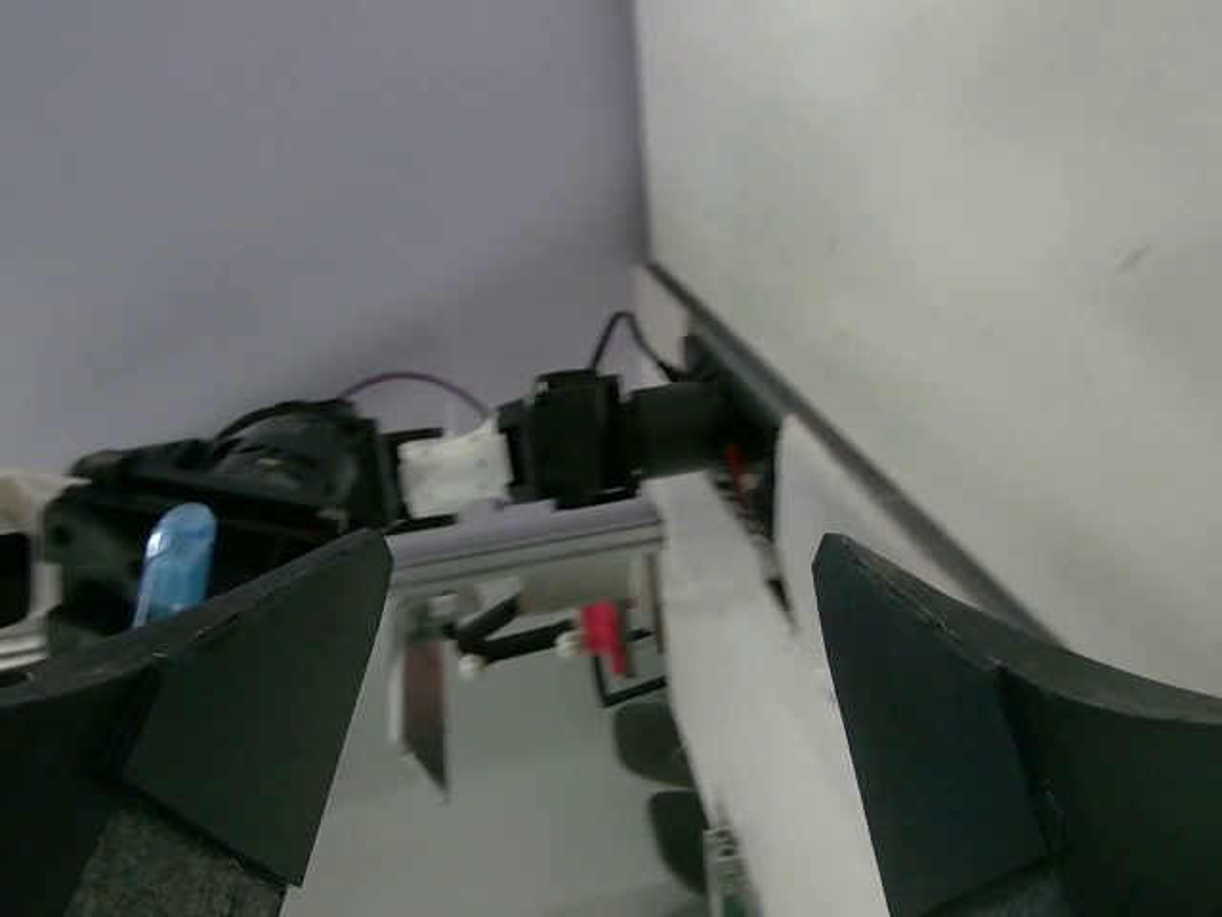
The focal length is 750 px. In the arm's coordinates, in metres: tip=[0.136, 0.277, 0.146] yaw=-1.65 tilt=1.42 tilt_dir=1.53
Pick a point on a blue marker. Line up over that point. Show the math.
Blue marker: pixel (176, 553)
Where the gripper would land: (1203, 470)
Gap right in the image ~ -0.029 m
Gap up in the image ~ -0.026 m
Image right, in the arm's axes = (cos(yaw), sin(yaw)) = (cos(-1.65), sin(-1.65)) = (-0.079, -0.997)
Image up, in the arm's axes = (-sin(yaw), cos(yaw)) = (0.997, -0.079)
Move = gap right * image right + gap up * image up = -0.029 * (-0.079, -0.997) + (-0.026) * (0.997, -0.079) = (-0.024, 0.031) m
Goal = tip + move = (0.136, 0.277) + (-0.024, 0.031) = (0.112, 0.308) m
Distance to move = sqrt((-0.024)**2 + 0.031**2) = 0.039 m
Lined up to begin with (within 0.02 m)? 0.039 >= 0.02, so no
